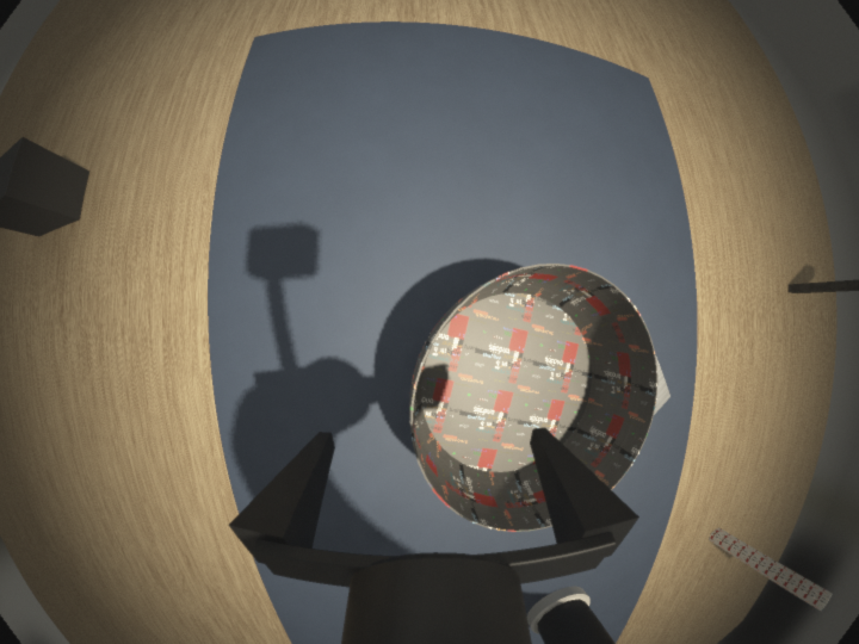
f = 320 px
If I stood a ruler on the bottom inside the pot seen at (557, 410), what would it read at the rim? 7.9 centimetres
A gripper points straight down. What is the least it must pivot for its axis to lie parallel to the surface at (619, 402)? 8°
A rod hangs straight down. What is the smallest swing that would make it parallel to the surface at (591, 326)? 16°
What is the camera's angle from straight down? 7°
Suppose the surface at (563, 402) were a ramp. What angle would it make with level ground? 0°
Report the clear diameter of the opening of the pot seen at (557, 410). 19.0 centimetres
